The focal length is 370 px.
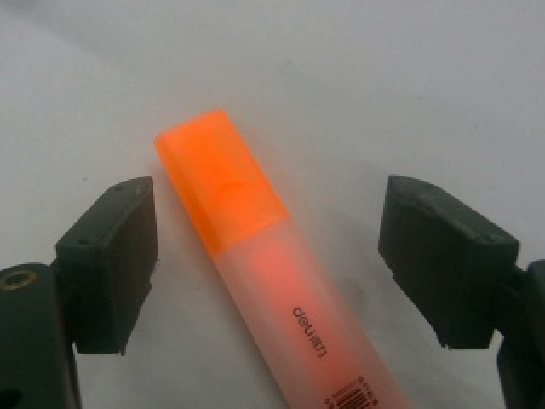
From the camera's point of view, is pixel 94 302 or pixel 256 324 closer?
pixel 94 302

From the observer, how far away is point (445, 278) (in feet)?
0.252

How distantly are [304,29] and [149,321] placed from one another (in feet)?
0.394

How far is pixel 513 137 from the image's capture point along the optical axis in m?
0.136

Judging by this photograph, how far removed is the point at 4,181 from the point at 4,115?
2.6 centimetres

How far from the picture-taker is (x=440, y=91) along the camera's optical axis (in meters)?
0.140

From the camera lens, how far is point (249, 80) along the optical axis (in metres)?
0.134

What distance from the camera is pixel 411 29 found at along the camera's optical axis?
15.1 cm

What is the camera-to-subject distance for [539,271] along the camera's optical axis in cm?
6.8

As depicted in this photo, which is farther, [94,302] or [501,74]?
[501,74]

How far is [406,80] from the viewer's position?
0.141 metres

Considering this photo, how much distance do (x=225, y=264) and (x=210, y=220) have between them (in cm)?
1.2

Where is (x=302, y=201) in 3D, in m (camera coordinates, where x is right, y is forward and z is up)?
(0.009, 0.117, 0.001)

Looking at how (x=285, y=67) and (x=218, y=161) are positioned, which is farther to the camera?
(x=285, y=67)

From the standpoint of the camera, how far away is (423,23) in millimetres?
153

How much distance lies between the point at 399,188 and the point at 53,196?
0.326 feet

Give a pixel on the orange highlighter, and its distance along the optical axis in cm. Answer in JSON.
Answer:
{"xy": [258, 256], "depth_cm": 9.4}

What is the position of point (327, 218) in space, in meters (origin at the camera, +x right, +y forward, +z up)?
(0.017, 0.116, -0.004)
